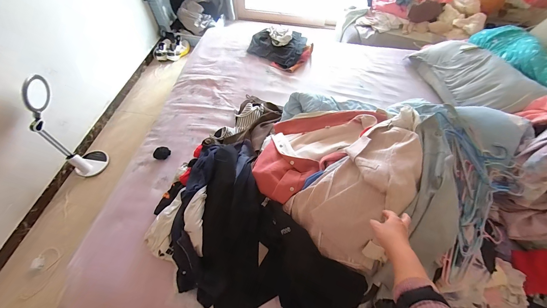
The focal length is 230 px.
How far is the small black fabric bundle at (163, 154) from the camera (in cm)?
110.4
